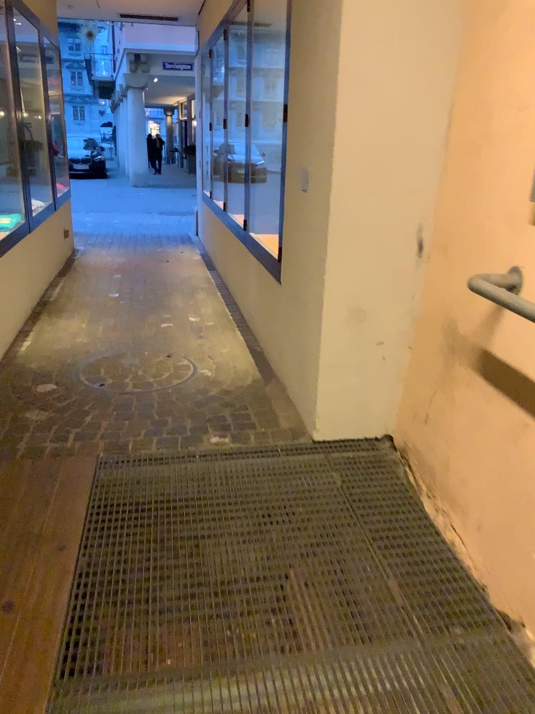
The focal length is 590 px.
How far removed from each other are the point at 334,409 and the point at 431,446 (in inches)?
18.4

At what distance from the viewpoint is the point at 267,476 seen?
2.34 m

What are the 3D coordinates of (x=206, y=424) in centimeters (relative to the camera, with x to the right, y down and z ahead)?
(-28, 35, 272)

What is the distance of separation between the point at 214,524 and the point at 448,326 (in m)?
1.11

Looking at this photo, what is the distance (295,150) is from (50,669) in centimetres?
211

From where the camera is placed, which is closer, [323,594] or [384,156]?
[323,594]

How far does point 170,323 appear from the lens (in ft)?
13.5

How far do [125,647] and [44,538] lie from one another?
0.54m

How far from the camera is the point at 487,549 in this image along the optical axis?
185 cm

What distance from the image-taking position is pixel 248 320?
417 cm

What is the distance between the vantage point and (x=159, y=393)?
9.87 ft

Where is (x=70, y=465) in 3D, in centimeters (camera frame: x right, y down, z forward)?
(-78, 46, 234)

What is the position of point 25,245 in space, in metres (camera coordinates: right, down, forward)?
(-1.68, -0.72, 4.11)

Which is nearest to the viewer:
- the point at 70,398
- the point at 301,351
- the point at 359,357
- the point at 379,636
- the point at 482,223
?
the point at 379,636

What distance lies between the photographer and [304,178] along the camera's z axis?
8.30 ft

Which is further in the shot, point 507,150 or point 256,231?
point 256,231

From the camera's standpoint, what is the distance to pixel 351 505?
216 centimetres

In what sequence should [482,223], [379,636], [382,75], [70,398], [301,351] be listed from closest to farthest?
[379,636]
[482,223]
[382,75]
[301,351]
[70,398]

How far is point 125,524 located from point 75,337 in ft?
6.77

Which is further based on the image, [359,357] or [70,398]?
[70,398]

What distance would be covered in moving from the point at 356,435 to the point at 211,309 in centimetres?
216

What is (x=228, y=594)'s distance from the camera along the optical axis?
5.66 feet

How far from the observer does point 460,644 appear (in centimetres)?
157
